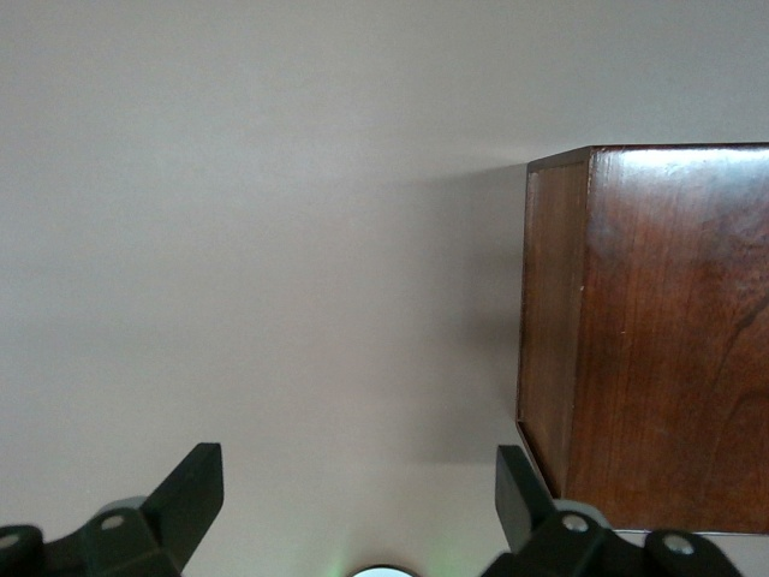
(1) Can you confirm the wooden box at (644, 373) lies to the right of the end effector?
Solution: Yes
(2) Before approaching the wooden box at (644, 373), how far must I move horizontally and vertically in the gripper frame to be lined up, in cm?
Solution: You'd move 22.9 centimetres right and 2.6 centimetres down.
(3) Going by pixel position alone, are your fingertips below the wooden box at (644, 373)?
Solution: Yes.
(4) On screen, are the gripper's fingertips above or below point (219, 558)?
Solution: The gripper's fingertips appear above point (219, 558) in the frame.
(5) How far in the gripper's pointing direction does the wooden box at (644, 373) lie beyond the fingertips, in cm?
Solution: Around 23.0 centimetres forward.
